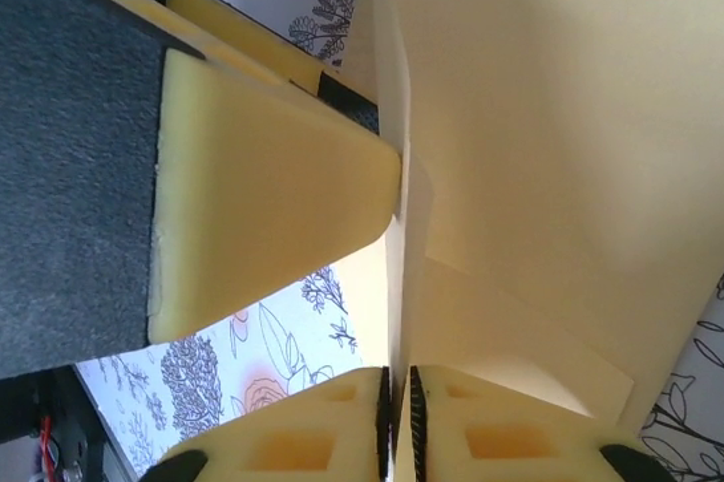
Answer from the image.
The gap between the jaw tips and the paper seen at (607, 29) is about 7.3 centimeters.
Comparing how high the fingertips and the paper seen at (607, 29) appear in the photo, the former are lower.
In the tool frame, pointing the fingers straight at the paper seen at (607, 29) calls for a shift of 3.6 centimeters right and 6.0 centimeters up.
